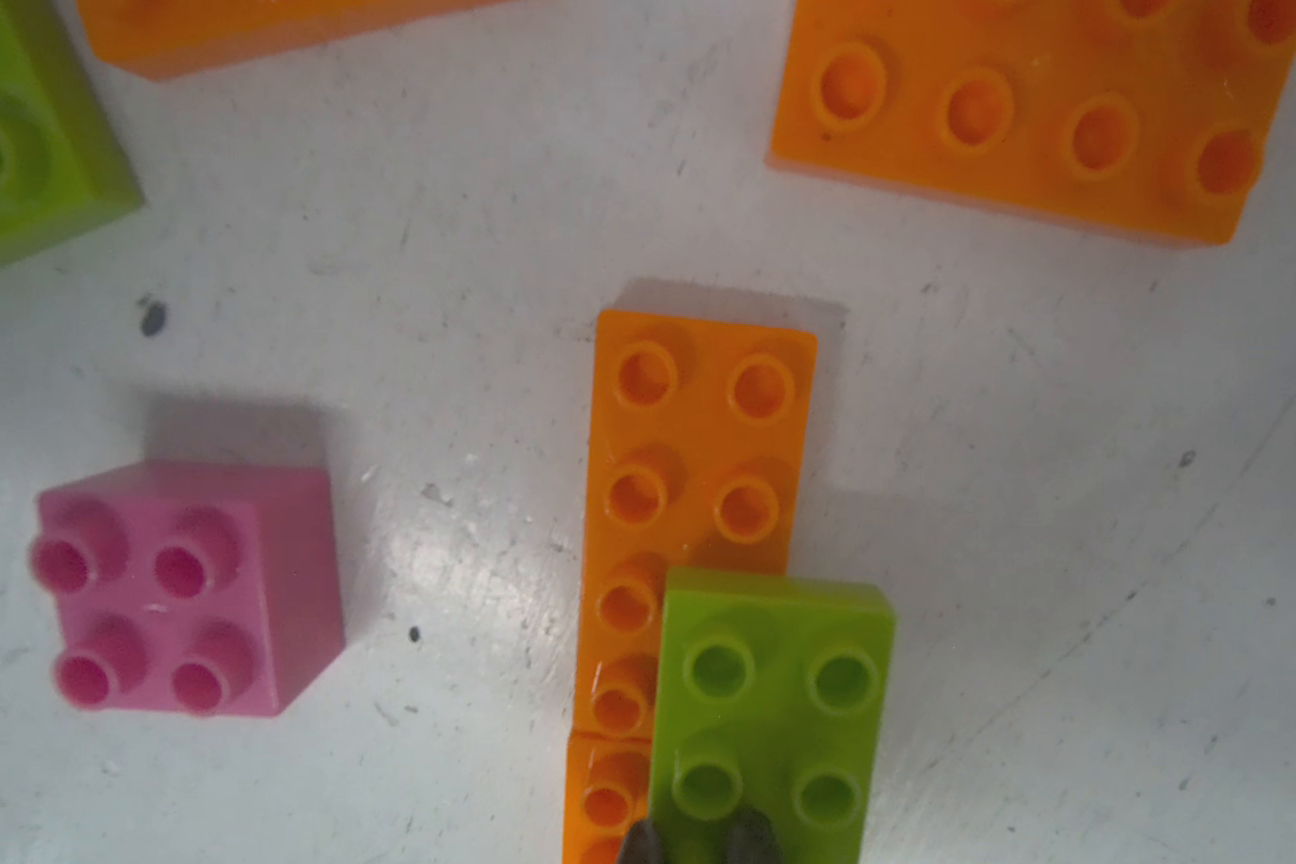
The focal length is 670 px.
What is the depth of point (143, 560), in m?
0.092
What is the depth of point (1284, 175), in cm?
9.4
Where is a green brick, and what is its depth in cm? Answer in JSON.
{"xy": [776, 652], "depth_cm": 8.9}
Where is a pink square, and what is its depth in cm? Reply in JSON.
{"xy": [182, 560], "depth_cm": 9.5}
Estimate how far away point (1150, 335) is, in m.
0.099
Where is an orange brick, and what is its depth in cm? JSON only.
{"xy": [1036, 56], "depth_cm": 8.5}
